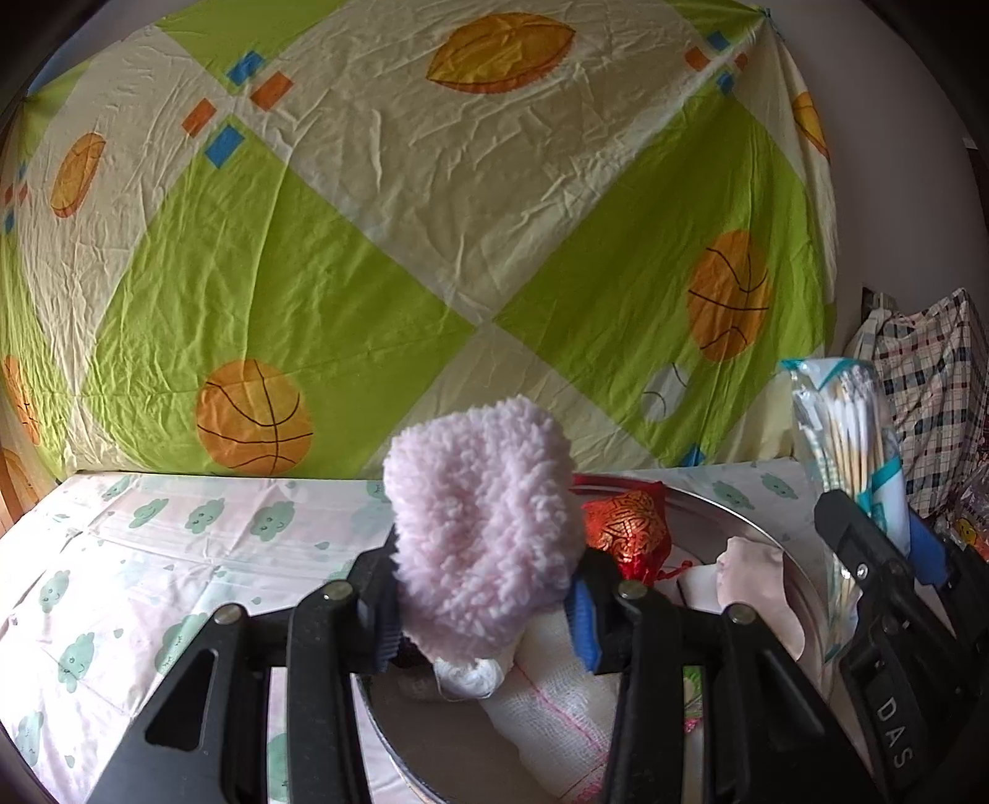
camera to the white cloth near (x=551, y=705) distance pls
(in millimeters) It's about 138 mm away.
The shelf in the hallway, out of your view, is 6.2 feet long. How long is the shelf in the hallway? The shelf in the hallway is 6.2 feet long.
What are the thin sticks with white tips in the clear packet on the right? Cotton swabs
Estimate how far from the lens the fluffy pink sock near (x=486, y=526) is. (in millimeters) It's about 92 mm away.
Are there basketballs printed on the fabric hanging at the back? Yes, the hanging fabric has orange basketballs printed on it.
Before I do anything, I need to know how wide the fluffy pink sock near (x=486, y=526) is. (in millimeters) Just about 48 mm.
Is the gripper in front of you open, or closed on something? It is closed on a fluffy pale pink item.
